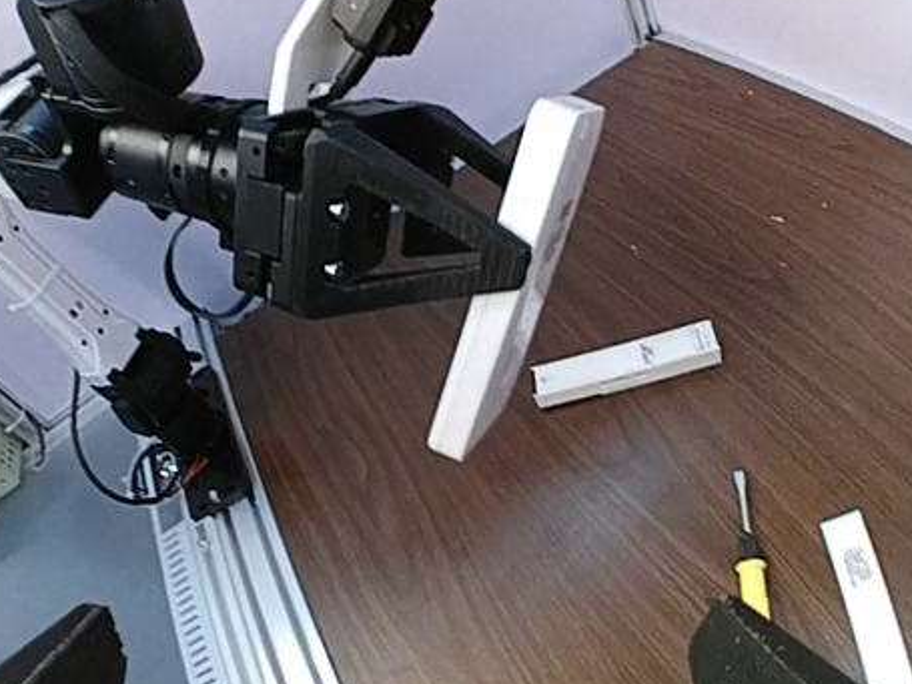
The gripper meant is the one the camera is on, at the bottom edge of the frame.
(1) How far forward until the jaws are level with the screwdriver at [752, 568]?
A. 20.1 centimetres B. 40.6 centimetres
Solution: A
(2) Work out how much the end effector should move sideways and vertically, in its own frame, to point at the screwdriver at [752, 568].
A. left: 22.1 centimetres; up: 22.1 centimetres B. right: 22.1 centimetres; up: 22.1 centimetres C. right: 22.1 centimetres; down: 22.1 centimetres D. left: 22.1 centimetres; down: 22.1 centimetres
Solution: C
